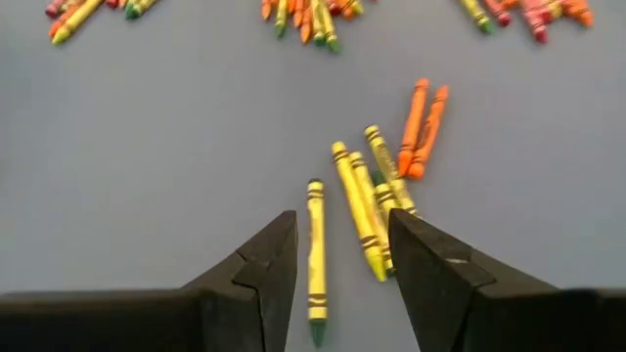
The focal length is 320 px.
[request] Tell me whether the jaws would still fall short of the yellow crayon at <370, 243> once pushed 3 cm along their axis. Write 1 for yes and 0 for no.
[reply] 1
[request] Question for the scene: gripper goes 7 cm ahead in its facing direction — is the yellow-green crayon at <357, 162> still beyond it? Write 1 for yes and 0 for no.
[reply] 1
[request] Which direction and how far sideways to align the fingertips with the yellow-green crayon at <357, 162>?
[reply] 1.8 cm to the right
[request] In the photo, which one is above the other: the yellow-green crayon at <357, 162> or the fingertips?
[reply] the yellow-green crayon at <357, 162>
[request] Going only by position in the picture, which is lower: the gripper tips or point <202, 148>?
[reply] the gripper tips
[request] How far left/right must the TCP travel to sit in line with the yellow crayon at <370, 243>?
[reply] 2.1 cm to the right
